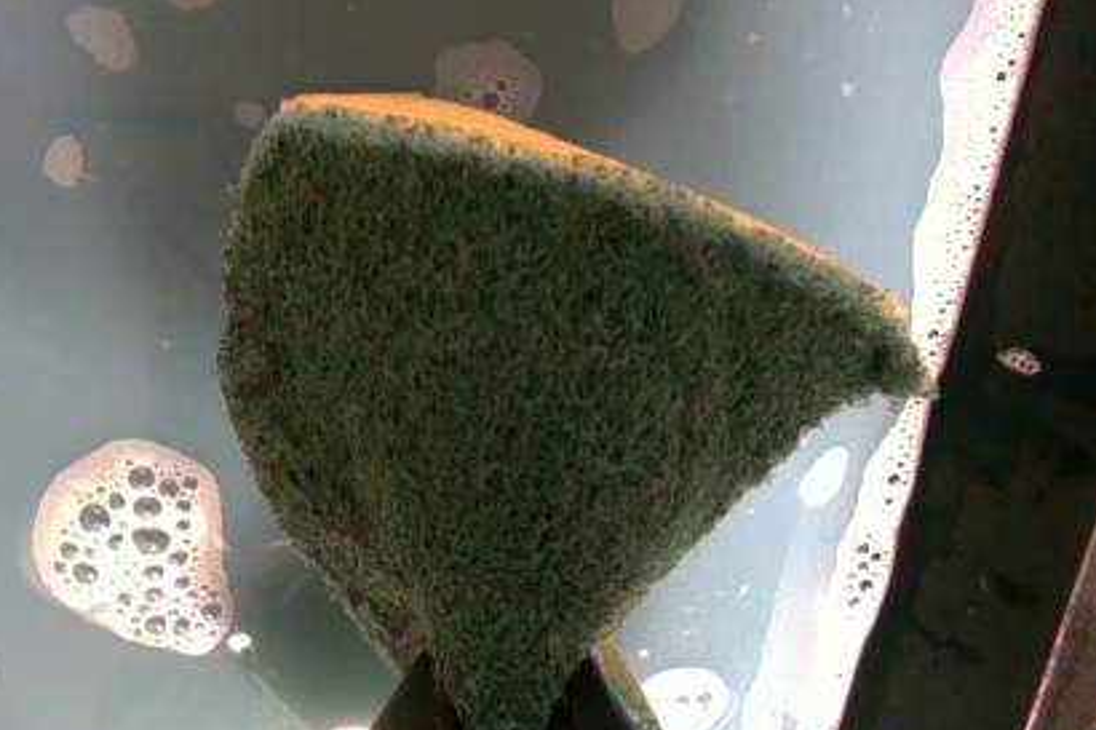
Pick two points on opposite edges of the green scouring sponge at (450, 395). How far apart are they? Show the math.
Actual size ≈ 5.5 cm
Edge pixels: (235, 220), (668, 574)
Apparent size = √((668 - 235)² + (574 - 220)²) = 559 px
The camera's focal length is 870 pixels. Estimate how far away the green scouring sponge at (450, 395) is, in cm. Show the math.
Depth = focal length × actual size / apparent size = 870 × 5.5 / 559 = 8.6 cm
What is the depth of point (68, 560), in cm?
12.4
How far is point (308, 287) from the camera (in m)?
0.085
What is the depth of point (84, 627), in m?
0.127
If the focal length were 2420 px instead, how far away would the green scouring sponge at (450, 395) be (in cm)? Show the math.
Depth = focal length × actual size / apparent size = 2420 × 5.5 / 559 = 23.8 cm
